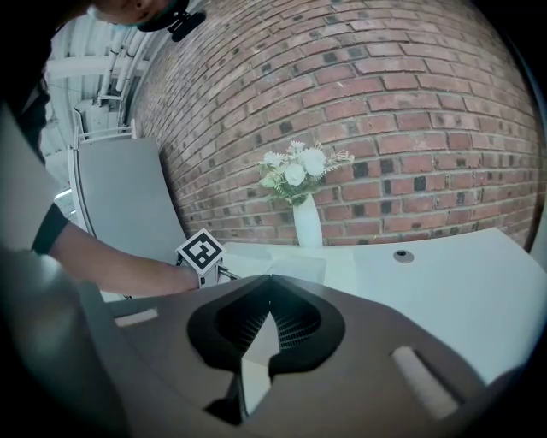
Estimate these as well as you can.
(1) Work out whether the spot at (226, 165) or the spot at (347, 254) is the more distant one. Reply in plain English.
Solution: Of the spot at (226, 165) and the spot at (347, 254), the more remote from the camera is the spot at (226, 165).
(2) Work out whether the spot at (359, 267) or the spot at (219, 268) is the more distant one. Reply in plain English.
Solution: Of the spot at (359, 267) and the spot at (219, 268), the more remote from the camera is the spot at (359, 267).
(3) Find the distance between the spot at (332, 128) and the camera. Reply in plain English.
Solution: The camera is separated from the spot at (332, 128) by 30.3 cm.
